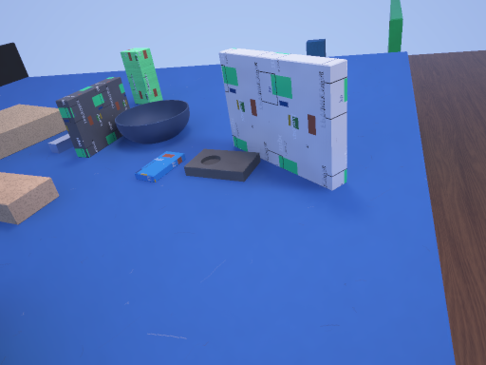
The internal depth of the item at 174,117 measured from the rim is 1.0 inches.
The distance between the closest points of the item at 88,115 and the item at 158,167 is 4.1 inches.
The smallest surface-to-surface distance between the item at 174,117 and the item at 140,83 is 3.8 inches.
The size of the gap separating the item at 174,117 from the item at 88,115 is 0.2 inches.
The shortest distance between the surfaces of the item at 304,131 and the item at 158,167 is 2.2 inches.
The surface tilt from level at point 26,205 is 90 deg.
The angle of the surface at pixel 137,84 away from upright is 0 deg.
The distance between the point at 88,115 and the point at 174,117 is 4.1 inches.
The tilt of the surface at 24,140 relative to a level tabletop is 90 deg.
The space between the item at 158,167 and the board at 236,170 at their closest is 0.8 inches.
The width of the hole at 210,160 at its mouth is 0.8 inches.
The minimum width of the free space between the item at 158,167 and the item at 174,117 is 1.5 inches.
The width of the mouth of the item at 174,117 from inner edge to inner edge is 3.7 inches.
